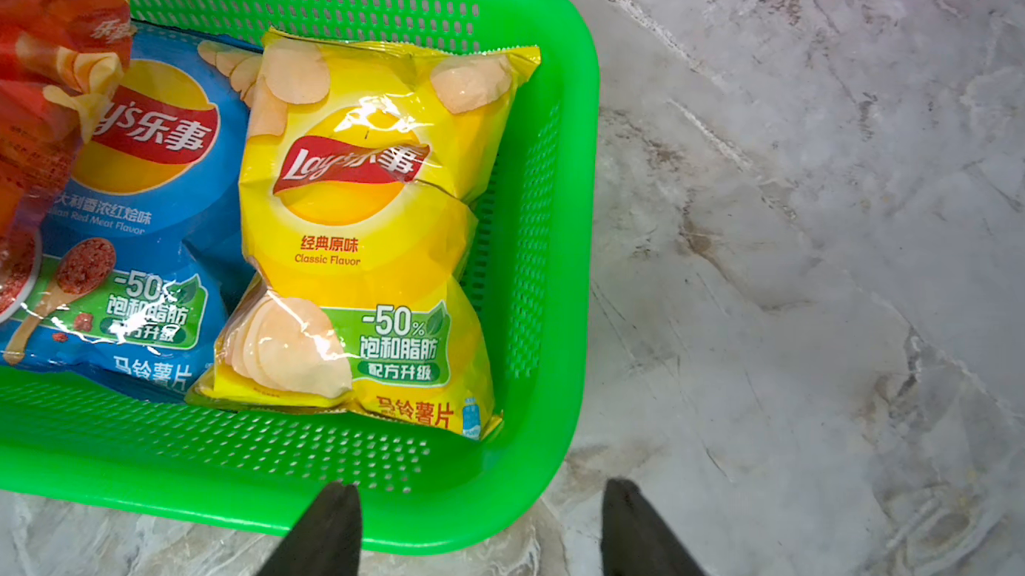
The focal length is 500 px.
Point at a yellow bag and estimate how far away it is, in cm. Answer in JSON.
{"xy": [375, 122], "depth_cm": 26.0}
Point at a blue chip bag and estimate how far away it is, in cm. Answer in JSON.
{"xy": [118, 291], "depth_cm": 25.4}
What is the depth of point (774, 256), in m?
0.315
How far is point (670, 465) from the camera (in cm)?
28.1
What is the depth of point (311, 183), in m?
0.246
